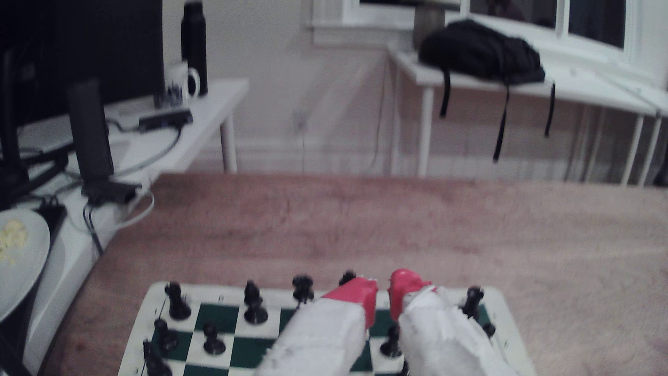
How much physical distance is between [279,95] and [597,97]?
143.6 centimetres

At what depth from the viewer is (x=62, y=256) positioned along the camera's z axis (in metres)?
0.40

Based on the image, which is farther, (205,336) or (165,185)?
(165,185)

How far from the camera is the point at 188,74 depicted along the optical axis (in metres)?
0.92

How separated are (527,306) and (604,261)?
15.1cm

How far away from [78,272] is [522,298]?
0.48m

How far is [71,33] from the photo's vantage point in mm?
543

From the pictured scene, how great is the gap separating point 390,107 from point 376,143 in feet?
0.66

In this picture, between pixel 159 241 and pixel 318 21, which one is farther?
pixel 318 21

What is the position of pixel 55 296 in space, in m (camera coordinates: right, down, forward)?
(-0.319, 0.108, 0.340)

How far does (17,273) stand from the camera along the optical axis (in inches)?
12.84

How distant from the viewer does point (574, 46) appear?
186.0cm

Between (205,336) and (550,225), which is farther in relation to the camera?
(550,225)

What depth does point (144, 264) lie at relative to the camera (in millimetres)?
395

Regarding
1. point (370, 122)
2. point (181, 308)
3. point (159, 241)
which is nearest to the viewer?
point (181, 308)

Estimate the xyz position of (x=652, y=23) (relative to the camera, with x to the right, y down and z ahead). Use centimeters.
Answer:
(183.9, -105.6, 170.2)

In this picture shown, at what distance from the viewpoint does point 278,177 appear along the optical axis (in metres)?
0.57

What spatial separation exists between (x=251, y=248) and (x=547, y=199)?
405 mm

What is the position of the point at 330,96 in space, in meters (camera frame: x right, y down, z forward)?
(-0.096, -0.466, 1.961)

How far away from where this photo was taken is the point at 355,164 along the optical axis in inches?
84.23

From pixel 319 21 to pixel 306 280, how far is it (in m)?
1.68

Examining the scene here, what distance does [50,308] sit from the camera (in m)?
0.33

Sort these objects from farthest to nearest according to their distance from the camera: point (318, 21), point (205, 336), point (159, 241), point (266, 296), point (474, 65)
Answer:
point (318, 21) → point (474, 65) → point (159, 241) → point (266, 296) → point (205, 336)
